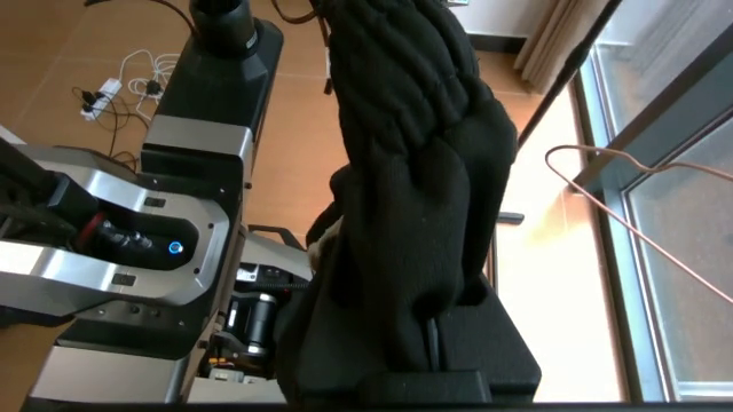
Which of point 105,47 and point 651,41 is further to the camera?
point 105,47

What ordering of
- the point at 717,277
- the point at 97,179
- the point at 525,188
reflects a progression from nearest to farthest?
the point at 97,179
the point at 717,277
the point at 525,188

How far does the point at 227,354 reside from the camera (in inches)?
44.94

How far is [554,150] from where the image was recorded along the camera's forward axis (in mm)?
1542

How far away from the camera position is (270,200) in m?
1.482

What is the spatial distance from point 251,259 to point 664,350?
137.6 centimetres

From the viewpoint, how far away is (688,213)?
1.207m

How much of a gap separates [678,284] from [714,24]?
803mm

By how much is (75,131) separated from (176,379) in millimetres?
1846

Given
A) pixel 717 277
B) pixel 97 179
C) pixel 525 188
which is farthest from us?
pixel 525 188

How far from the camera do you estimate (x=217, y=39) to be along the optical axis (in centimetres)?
54.0

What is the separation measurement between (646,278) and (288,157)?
1.436m

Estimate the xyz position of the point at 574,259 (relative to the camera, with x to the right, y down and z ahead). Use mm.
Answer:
(785, 190, 1371)

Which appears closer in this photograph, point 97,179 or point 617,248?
point 97,179

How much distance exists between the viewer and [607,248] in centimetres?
138.4

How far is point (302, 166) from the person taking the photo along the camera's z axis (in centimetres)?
154.5

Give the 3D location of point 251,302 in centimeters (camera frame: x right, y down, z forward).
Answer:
(-33.2, 27.9, 109.1)

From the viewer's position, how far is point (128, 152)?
1659 mm

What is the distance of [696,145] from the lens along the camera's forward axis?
117.1cm

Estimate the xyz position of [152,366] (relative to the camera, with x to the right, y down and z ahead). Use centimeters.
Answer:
(-22.5, 16.9, 39.1)

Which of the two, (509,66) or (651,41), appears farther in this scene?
(509,66)

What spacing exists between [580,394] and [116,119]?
86.75 inches

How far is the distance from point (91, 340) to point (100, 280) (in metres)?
0.066
